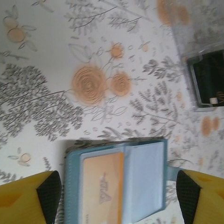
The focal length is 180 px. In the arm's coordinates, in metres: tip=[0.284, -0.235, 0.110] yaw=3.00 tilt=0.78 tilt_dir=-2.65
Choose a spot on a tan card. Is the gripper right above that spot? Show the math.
Tan card: at (101, 187)
Spot straight below the gripper: (53, 148)
Error right in the picture ~ 0.046 m
Error up in the picture ~ -0.046 m
Picture right, in the arm's axes = (cos(yaw), sin(yaw)) = (cos(3.00), sin(3.00)) = (-0.990, 0.141)
Picture up, in the arm's axes = (-sin(yaw), cos(yaw)) = (-0.141, -0.990)
Move = error right * picture right + error up * picture up = 0.046 * (-0.990, 0.141) + (-0.046) * (-0.141, -0.990) = (-0.039, 0.052) m
New position = tip + move = (0.284, -0.235) + (-0.039, 0.052) = (0.245, -0.183) m
Distance to move = sqrt((-0.039)**2 + 0.052**2) = 0.065 m
Lined up (within 0.02 m)? 0.065 >= 0.02, so no
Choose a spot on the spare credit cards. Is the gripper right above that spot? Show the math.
Spare credit cards: at (218, 77)
Spot straight below the gripper: (53, 148)
Error right in the picture ~ 0.236 m
Error up in the picture ~ 0.082 m
Picture right, in the arm's axes = (cos(yaw), sin(yaw)) = (cos(3.00), sin(3.00)) = (-0.990, 0.141)
Picture up, in the arm's axes = (-sin(yaw), cos(yaw)) = (-0.141, -0.990)
Move = error right * picture right + error up * picture up = 0.236 * (-0.990, 0.141) + 0.082 * (-0.141, -0.990) = (-0.245, -0.048) m
New position = tip + move = (0.284, -0.235) + (-0.245, -0.048) = (0.039, -0.283) m
Distance to move = sqrt((-0.245)**2 + (-0.048)**2) = 0.250 m
Lined up (within 0.02 m)? 0.250 >= 0.02, so no
